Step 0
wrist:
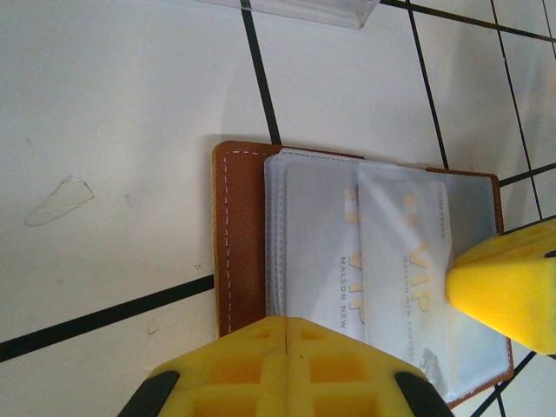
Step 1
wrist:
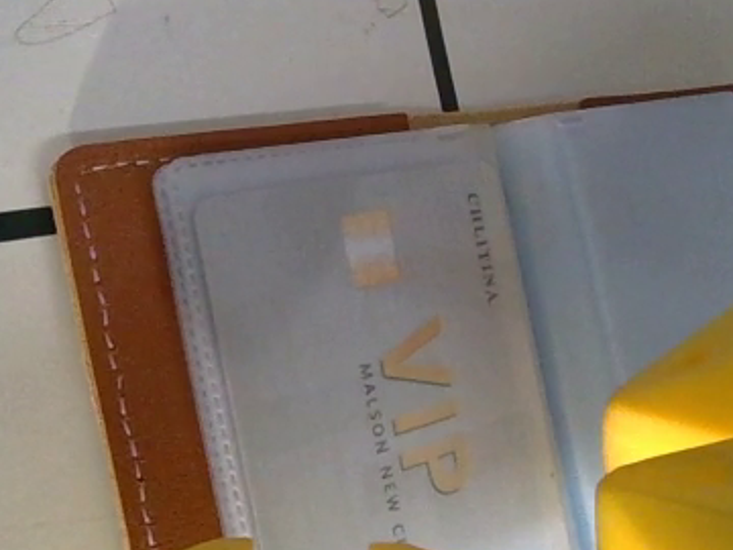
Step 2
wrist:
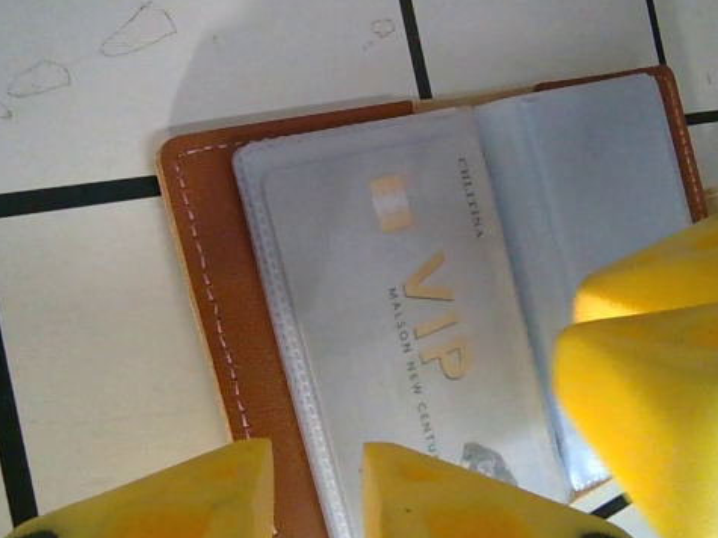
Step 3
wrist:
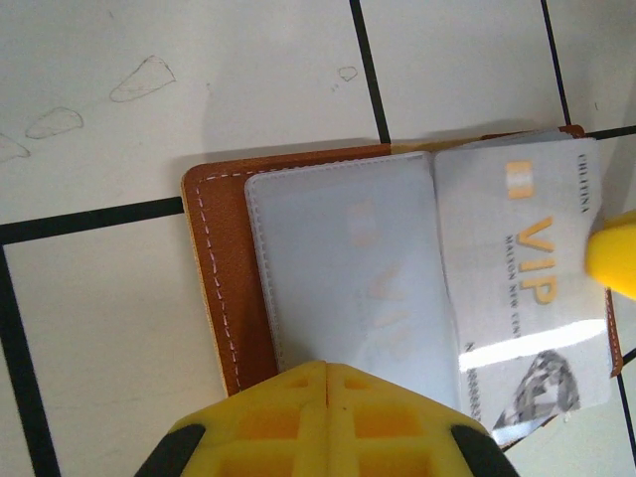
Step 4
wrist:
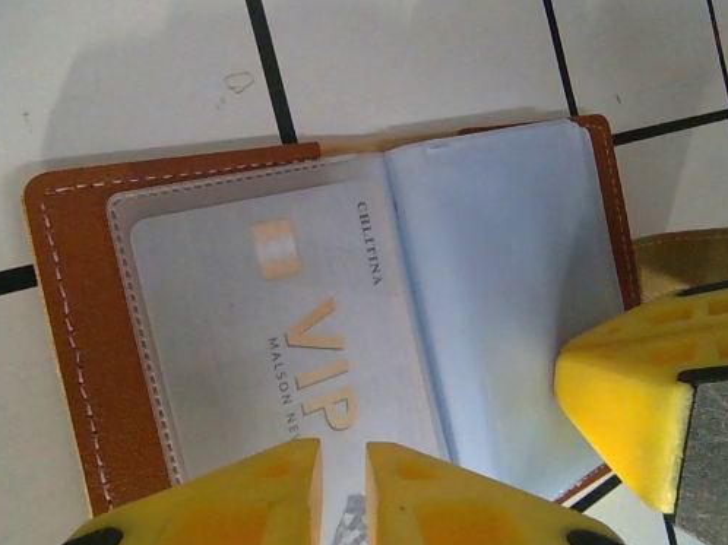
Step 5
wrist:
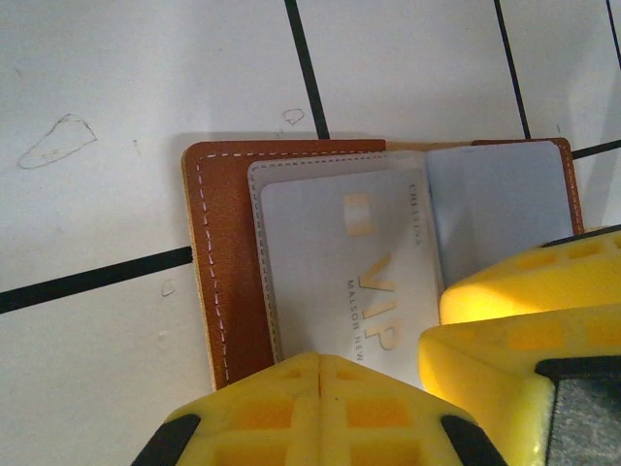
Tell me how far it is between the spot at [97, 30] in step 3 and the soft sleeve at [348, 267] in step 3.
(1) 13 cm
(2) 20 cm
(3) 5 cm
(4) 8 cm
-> 4
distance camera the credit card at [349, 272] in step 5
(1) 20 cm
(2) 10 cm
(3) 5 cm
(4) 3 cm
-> 2
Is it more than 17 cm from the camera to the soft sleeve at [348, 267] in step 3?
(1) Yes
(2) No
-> 2
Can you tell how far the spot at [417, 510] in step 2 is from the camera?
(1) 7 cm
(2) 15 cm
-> 1
